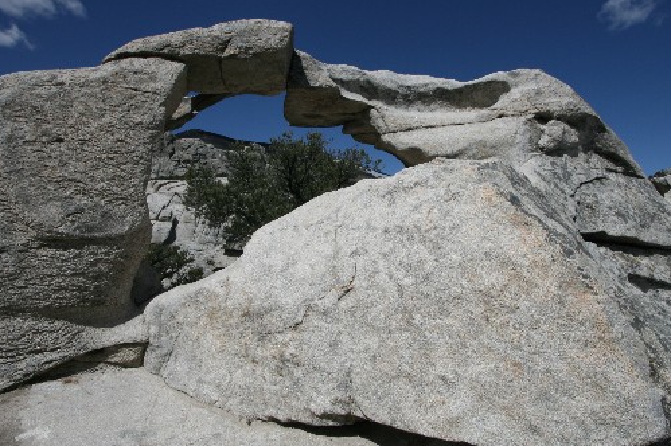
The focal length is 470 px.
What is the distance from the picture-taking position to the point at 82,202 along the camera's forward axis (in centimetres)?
373

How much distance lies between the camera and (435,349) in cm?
255

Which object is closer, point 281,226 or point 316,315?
point 316,315

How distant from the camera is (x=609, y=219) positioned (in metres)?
4.10

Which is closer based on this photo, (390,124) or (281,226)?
(281,226)

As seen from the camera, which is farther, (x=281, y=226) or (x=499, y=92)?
(x=499, y=92)

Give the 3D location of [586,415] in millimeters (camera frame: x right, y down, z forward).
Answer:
(1188, 911, 2216)

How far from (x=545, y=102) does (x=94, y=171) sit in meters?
4.33

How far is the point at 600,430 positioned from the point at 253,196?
13.8 meters

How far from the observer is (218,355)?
3.40m

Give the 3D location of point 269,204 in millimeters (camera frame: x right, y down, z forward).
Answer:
(-2072, -575, 15044)

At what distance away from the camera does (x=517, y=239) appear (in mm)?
2499

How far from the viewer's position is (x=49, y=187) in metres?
3.69

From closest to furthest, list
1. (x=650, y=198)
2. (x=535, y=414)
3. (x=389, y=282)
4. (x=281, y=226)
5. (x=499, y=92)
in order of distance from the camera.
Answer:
(x=535, y=414)
(x=389, y=282)
(x=281, y=226)
(x=650, y=198)
(x=499, y=92)

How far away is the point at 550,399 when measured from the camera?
2.28 meters

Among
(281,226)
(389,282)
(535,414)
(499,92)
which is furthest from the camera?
(499,92)

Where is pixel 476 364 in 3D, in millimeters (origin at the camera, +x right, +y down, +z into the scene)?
(728, 730, 2431)

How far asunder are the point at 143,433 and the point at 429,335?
199 centimetres

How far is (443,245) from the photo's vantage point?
2.66m

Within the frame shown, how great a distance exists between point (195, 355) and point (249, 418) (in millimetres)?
676

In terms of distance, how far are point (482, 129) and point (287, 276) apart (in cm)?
306

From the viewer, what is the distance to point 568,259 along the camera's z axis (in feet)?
7.99

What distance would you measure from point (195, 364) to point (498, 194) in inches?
96.2
